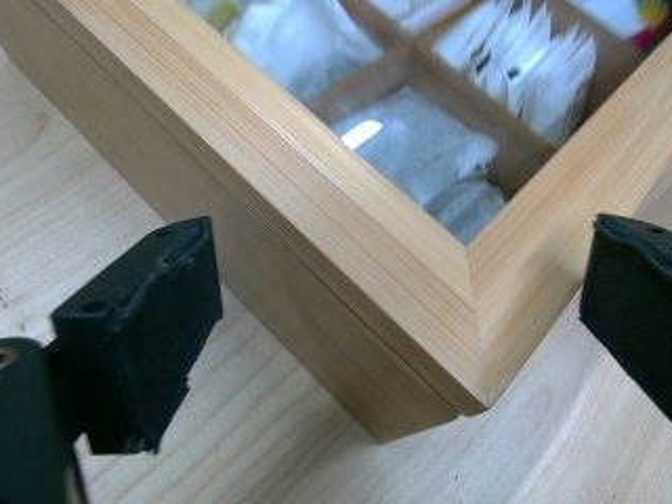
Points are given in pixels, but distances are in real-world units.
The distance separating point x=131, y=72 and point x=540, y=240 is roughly 0.10 m.
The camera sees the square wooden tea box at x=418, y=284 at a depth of 0.09 m.
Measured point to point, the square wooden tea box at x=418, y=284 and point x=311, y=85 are 0.09 m apart.
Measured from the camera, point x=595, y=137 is 0.12 m away.
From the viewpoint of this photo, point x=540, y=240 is 0.10 m away.
